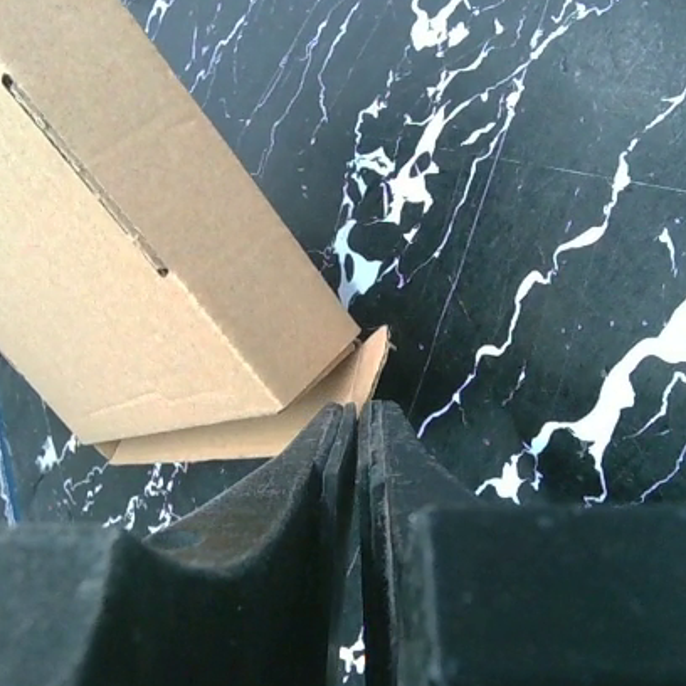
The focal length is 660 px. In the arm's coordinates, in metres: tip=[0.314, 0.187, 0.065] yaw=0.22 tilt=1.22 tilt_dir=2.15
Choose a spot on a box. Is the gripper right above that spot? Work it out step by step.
Box: at (111, 246)
Going straight down, the gripper lands at: (483, 425)
Error right in the image: about -0.043 m
Error up in the image: about 0.040 m
Image right, in the arm's axes = (cos(yaw), sin(yaw)) = (cos(0.22), sin(0.22)) = (0.976, 0.218)
Image up, in the arm's axes = (-sin(yaw), cos(yaw)) = (-0.218, 0.976)
Move = error right * image right + error up * image up = -0.043 * (0.976, 0.218) + 0.040 * (-0.218, 0.976) = (-0.051, 0.030) m
New position = tip + move = (0.314, 0.187) + (-0.051, 0.030) = (0.263, 0.217) m
Distance to move = sqrt((-0.051)^2 + 0.030^2) = 0.059 m
Lined up (within 0.02 m)? 0.059 >= 0.02, so no
